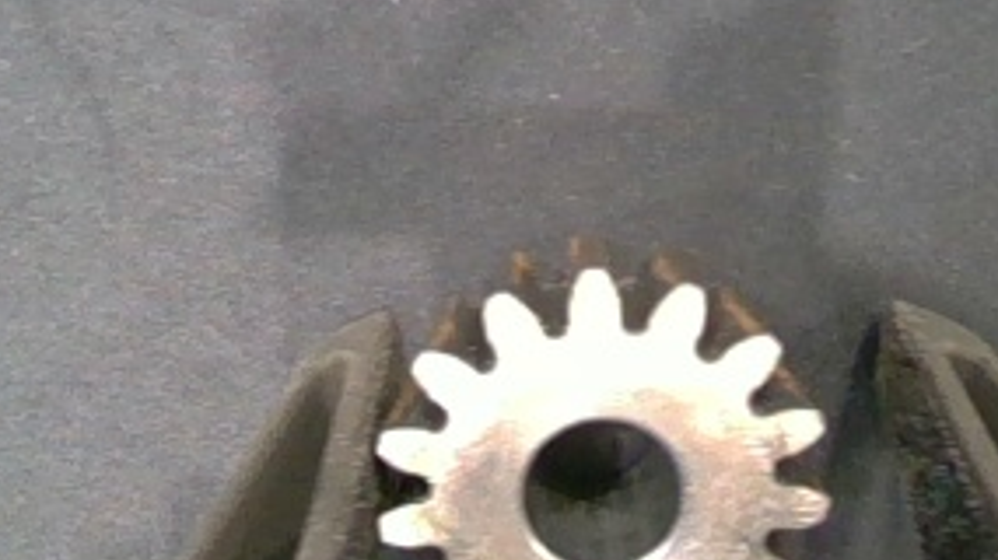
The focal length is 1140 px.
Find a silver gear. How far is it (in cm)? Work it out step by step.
Pixel: (597, 376)
Endpoints: (432, 483), (789, 483)
Apparent size = 789 - 432 = 357 px
Real size ≈ 3.2 cm
Depth = focal length * real size / apparent size = 1140 * 3.2 / 357 = 10.2 cm
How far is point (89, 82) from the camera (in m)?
0.118
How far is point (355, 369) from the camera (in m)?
0.107
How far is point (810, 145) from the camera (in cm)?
11.9
